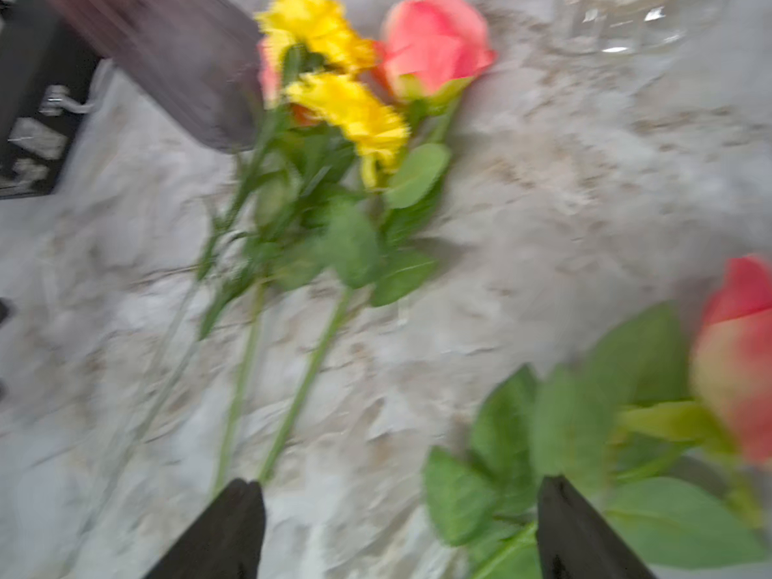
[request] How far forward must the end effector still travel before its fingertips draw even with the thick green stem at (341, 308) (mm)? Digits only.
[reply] 167
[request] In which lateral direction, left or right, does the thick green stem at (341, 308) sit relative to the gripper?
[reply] left
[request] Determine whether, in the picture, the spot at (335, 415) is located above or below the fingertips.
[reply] above
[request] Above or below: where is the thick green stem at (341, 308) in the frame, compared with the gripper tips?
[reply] above
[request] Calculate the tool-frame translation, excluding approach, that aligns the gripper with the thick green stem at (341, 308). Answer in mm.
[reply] left by 38; down by 65
